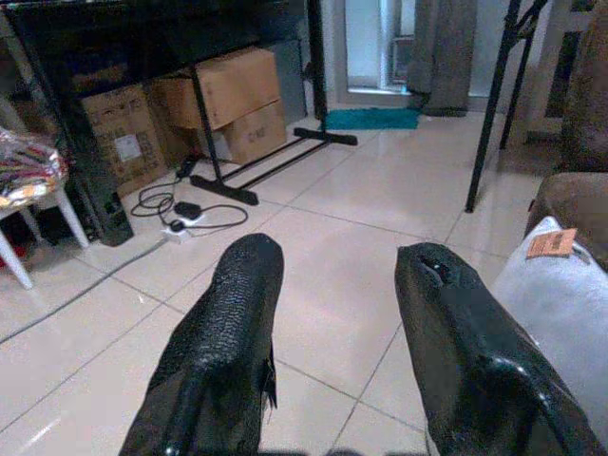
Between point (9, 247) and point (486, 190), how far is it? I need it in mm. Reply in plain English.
Taking depth into account, point (486, 190) and point (9, 247) are 1424 mm apart.
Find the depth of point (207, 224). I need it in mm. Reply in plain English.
Point (207, 224) has a depth from the camera of 1266 mm.
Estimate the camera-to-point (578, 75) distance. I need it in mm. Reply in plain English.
From where the picture was taken, point (578, 75) is about 579 mm away.
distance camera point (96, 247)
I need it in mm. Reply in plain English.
Measured from the camera, point (96, 247) is 1227 mm away.
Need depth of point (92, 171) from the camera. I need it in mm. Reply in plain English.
In this image, the depth of point (92, 171) is roughly 1128 mm.
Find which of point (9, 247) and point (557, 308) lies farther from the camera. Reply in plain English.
Of point (9, 247) and point (557, 308), the one sitting further away is point (9, 247).
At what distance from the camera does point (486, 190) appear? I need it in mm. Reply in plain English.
In camera coordinates, point (486, 190) has a depth of 1300 mm.
